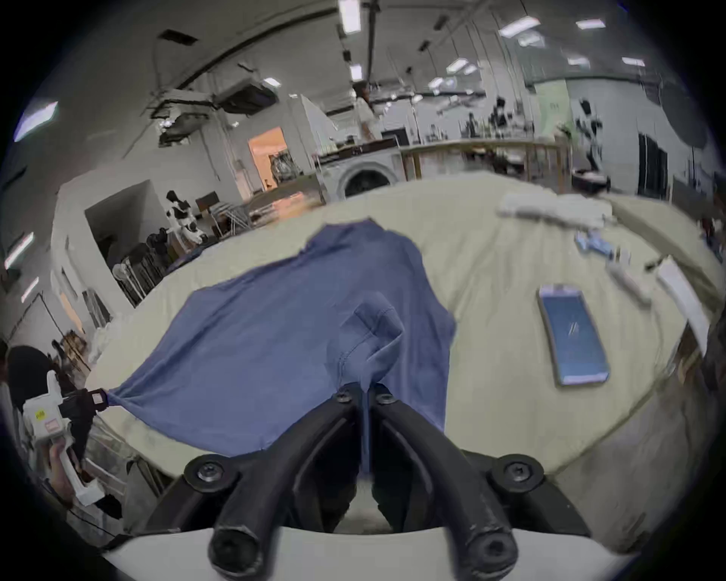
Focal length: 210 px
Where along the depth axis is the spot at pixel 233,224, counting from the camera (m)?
Roughly 4.223 meters
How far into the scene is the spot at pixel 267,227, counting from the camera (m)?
Roughly 1.001 meters
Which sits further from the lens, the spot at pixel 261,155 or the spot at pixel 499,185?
The spot at pixel 261,155
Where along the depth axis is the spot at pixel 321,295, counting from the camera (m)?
Roughly 0.375 meters
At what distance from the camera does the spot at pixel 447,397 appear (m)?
Roughly 0.185 meters
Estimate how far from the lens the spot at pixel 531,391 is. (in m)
Roughly 0.155 meters
